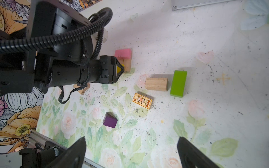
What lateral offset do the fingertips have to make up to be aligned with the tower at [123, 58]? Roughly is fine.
left by 1 inch
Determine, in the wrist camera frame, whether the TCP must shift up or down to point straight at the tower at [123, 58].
up
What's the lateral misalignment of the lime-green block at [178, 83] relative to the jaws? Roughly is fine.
right by 5 inches
